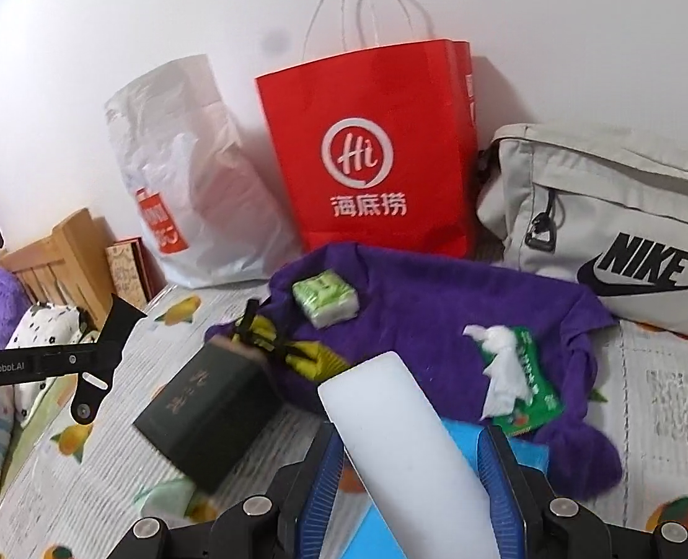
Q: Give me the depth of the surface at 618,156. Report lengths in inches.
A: 10.9
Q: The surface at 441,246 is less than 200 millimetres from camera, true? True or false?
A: False.
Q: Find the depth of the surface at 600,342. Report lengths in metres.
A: 0.305
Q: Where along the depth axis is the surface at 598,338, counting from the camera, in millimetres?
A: 310
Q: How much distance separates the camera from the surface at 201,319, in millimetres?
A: 507
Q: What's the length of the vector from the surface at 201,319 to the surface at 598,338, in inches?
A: 19.3
